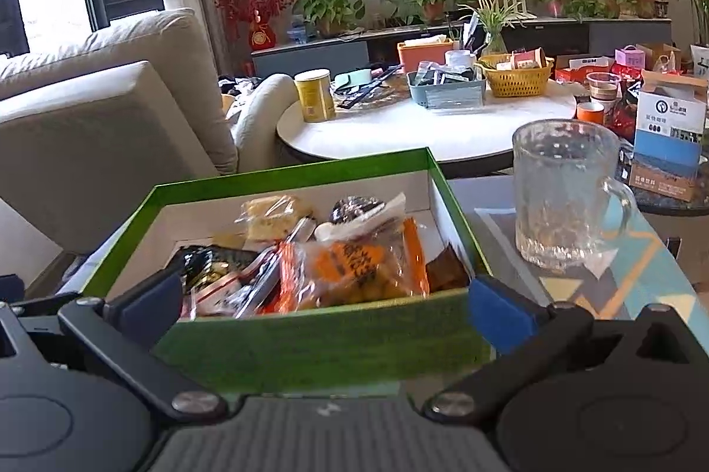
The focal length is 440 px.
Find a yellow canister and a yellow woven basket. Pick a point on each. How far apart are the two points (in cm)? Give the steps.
Yellow canister: pixel (315, 96), depth ≈ 106.8 cm
Yellow woven basket: pixel (525, 82), depth ≈ 98.6 cm
Offset in the image plane ≈ 51.8 cm
Depth offset = 106.8 - 98.6 = 8.2 cm
Total distance = sqrt(offset in the image plane^2 + depth offset^2) = sqrt(51.8^2 + 8.2^2) = 52.4 cm
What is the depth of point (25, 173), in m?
0.744
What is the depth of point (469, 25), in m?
1.307
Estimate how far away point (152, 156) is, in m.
0.702
